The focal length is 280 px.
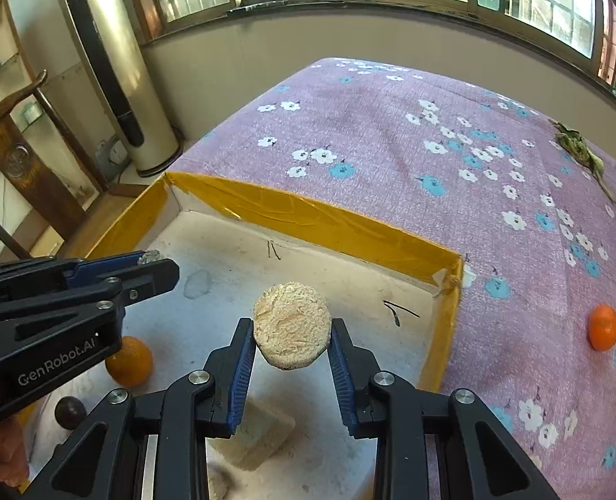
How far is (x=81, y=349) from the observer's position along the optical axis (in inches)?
2.40

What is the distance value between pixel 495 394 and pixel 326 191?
199 mm

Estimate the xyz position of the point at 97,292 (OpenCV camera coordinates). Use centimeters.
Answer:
(-8.3, 1.7, 8.4)

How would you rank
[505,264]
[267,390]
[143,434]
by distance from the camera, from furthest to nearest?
[505,264], [267,390], [143,434]

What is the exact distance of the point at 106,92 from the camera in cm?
108.3

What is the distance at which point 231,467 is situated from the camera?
0.359ft

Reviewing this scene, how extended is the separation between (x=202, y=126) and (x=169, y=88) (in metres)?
0.368

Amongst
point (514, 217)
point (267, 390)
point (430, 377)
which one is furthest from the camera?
point (514, 217)

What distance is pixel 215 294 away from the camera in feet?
0.577

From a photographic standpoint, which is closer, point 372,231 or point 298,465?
point 298,465

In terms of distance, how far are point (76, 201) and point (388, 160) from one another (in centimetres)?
88.9

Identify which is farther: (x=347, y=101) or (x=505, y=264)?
(x=347, y=101)

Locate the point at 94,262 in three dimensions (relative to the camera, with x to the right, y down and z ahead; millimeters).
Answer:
(-118, 6, 118)

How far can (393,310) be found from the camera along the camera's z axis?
158 millimetres

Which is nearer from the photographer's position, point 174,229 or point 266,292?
point 266,292

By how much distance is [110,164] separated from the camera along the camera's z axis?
1583 millimetres

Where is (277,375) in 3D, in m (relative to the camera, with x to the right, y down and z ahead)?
(-0.016, 0.070, 0.142)

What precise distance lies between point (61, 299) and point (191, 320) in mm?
100

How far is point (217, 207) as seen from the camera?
0.206 m

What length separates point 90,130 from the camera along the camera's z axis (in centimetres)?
129.1

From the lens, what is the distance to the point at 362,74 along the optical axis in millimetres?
371

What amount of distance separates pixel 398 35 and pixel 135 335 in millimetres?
1198
